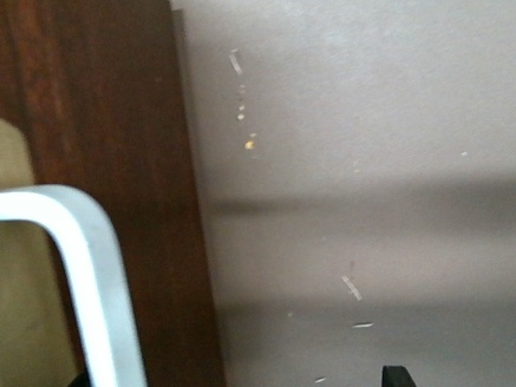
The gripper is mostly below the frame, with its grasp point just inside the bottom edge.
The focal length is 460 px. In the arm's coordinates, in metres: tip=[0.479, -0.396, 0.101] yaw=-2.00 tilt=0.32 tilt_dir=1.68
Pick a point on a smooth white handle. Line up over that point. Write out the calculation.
Smooth white handle: pixel (76, 221)
Where the gripper would land: (312, 263)
Error right in the picture ≈ -0.027 m
Error up in the picture ≈ 0.069 m
Picture right, in the arm's axes = (cos(yaw), sin(yaw)) = (cos(-2.00), sin(-2.00)) = (-0.416, -0.909)
Picture up, in the arm's axes = (-sin(yaw), cos(yaw)) = (0.909, -0.416)
Move = error right · picture right + error up · picture up = -0.027 · (-0.416, -0.909) + 0.069 · (0.909, -0.416) = (0.074, -0.004) m
Goal = tip + move = (0.479, -0.396) + (0.074, -0.004) = (0.553, -0.400) m
Length of the move = √(0.074² + (-0.004)²) = 0.074 m
Lined up already (within 0.02 m)? 0.074 ≥ 0.02, so no
